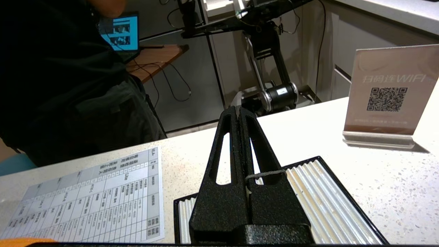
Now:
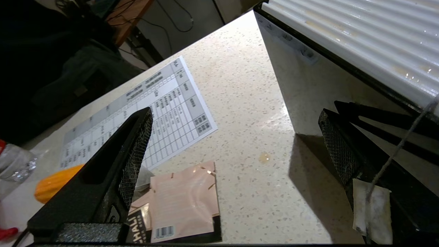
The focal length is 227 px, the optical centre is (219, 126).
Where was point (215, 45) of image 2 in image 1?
[190, 147]
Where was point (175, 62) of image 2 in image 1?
[153, 150]
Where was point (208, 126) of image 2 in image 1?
[157, 231]
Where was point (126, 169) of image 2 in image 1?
on the gripper
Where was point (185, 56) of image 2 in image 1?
[163, 147]
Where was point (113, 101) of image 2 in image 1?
[87, 168]
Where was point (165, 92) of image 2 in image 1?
[134, 179]
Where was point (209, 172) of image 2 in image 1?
out of view
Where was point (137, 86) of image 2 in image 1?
[113, 162]
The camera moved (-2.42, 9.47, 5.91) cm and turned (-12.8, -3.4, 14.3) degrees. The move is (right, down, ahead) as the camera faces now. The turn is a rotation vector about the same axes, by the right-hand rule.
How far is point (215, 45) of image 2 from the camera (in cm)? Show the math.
Match in image 1: (190, 147)
Lens distortion: small
Corrected for the turn = (190, 147) rotated by (12.8, 3.4, -14.3) degrees = (203, 101)
Disparity in y = 101 - 45 = 56 px
Pixels from centre = 101 - 126 = -25 px
Depth = (focal length * move down - pixels from centre * move ahead) / disparity = (227 * 9.47 - (-25) * 5.91) / 56 = (2149.69 - (-147.75)) / 56 = 2297.44 / 56 = 41.0 cm
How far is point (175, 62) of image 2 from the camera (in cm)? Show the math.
Match in image 1: (153, 150)
Lens distortion: small
Corrected for the turn = (153, 150) rotated by (12.8, 3.4, -14.3) degrees = (169, 113)
Disparity in y = 113 - 62 = 51 px
Pixels from centre = 113 - 126 = -13 px
Depth = (focal length * move down - pixels from centre * move ahead) / disparity = (227 * 9.47 - (-13) * 5.91) / 51 = (2149.69 - (-76.83)) / 51 = 2226.52 / 51 = 43.7 cm
